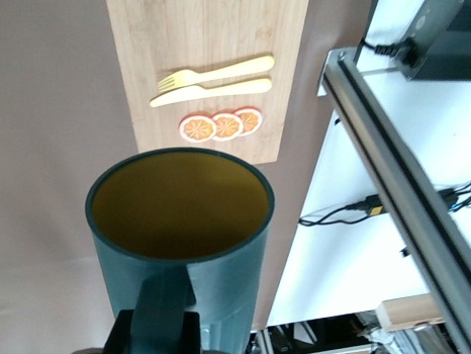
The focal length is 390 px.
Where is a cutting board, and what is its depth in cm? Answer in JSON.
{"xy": [215, 23], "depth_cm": 47.4}
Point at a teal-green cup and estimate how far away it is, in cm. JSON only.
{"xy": [180, 215], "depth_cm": 22.0}
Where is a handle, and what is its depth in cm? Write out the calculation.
Position in the image: (263, 64)
Edges: (200, 79), (274, 60)
Apparent size = sqrt((274 - 200)^2 + (79 - 60)^2) = 76 px
Physical size ≈ 10.2 cm
Distance from the camera = focal length * physical size / apparent size = 390 * 10.2 / 76 = 52.3 cm
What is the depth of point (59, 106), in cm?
56.5
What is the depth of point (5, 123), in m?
0.577
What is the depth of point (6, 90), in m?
0.531
